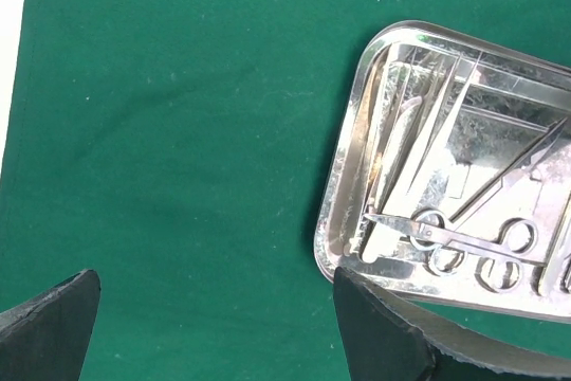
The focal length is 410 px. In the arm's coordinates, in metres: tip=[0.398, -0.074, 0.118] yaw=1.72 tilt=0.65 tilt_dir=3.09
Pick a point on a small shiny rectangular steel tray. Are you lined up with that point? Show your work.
Small shiny rectangular steel tray: pixel (452, 158)
Going straight down, the gripper lands at: (198, 213)
Gap right in the picture ≈ 0.164 m
Gap up in the picture ≈ 0.032 m
Picture right, in the arm's axes = (cos(yaw), sin(yaw)) = (cos(1.72), sin(1.72)) = (-0.149, 0.989)
Picture up, in the arm's axes = (-sin(yaw), cos(yaw)) = (-0.989, -0.149)
Move = gap right × picture right + gap up × picture up = 0.164 × (-0.149, 0.989) + 0.032 × (-0.989, -0.149) = (-0.056, 0.157) m
New position = tip + move = (0.398, -0.074) + (-0.056, 0.157) = (0.342, 0.083) m
Length of the move = √((-0.056)² + 0.157²) = 0.167 m
Lined up (within 0.02 m)? 0.167 ≥ 0.02, so no
